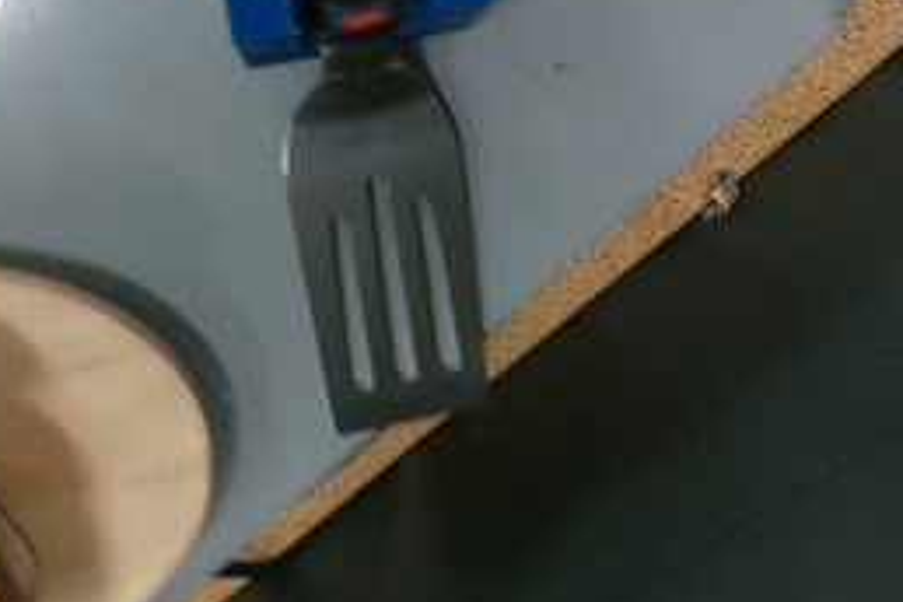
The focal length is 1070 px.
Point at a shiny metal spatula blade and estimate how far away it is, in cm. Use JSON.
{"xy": [379, 204], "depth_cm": 25.7}
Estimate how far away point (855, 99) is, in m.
0.511
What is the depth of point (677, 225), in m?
0.534
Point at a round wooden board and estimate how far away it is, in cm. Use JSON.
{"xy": [54, 393], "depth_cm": 24.8}
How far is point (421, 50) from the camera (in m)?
0.246
